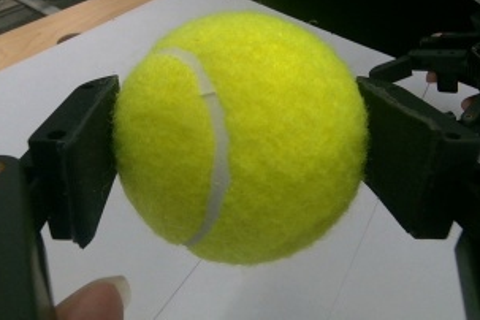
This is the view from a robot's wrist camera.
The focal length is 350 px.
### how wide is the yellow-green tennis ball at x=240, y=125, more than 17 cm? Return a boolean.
False

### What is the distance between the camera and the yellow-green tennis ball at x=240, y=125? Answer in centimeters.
8.1

